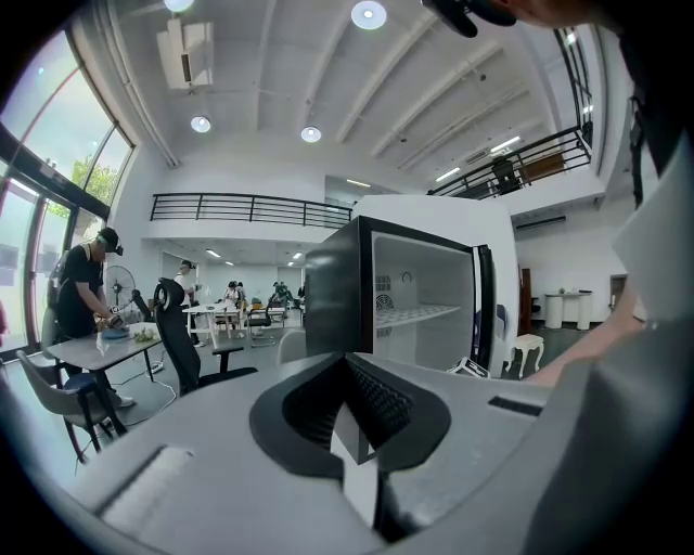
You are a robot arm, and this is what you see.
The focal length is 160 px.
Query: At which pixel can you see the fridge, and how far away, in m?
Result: (336, 292), 0.30m
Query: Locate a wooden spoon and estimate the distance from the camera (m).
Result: I don't see a wooden spoon.
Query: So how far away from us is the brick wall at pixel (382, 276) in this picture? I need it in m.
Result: I don't see any brick wall in this image.
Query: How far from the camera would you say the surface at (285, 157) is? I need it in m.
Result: 4.04m.
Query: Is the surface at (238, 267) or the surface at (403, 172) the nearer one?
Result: The surface at (238, 267).
